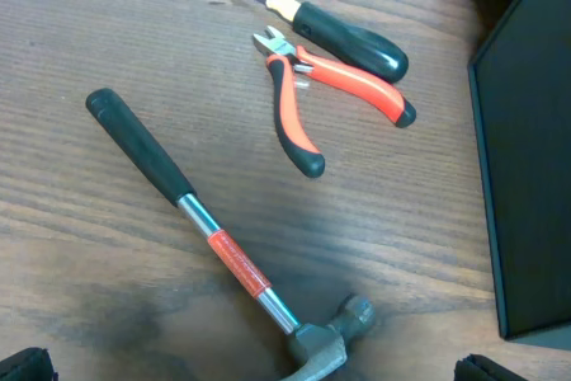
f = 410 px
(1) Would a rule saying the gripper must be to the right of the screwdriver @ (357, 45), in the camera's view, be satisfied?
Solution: no
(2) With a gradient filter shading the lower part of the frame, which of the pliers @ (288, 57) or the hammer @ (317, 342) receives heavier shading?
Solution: the hammer
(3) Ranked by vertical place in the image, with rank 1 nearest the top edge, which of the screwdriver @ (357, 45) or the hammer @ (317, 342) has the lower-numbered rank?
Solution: the screwdriver
